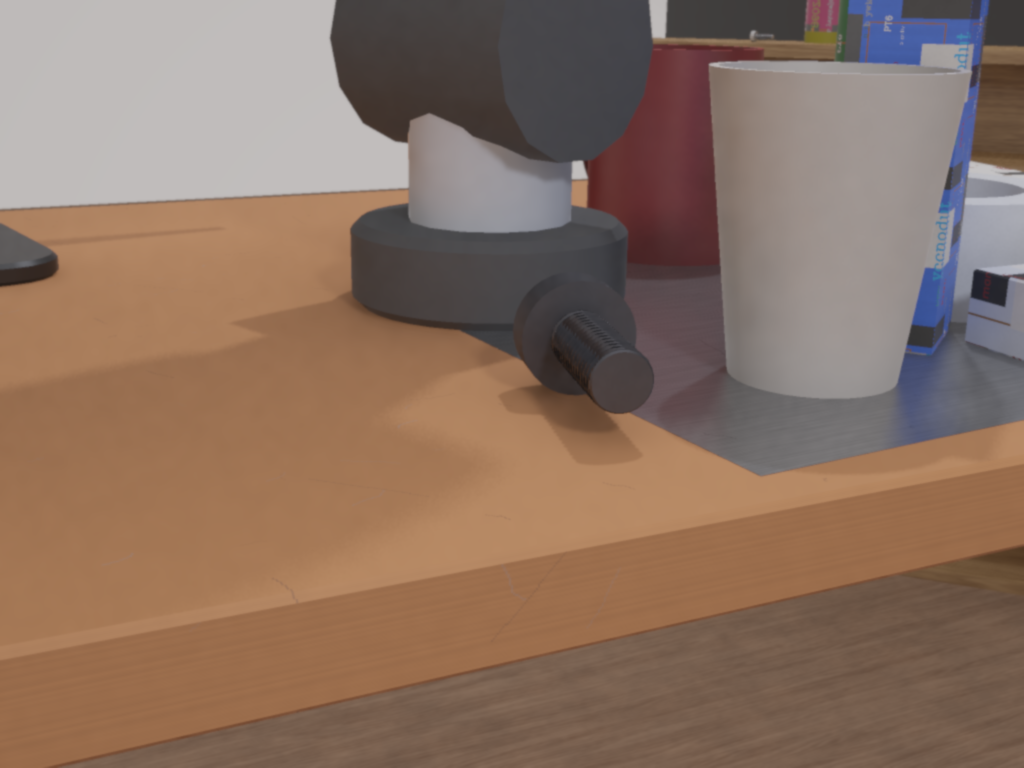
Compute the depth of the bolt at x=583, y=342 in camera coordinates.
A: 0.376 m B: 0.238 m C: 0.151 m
A
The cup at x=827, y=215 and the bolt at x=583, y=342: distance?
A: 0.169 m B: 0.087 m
B
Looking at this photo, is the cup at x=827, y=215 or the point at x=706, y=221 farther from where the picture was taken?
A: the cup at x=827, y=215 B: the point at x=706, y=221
B
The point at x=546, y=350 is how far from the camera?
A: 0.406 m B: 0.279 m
A
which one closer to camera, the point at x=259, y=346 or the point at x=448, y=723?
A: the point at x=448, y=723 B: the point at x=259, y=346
B
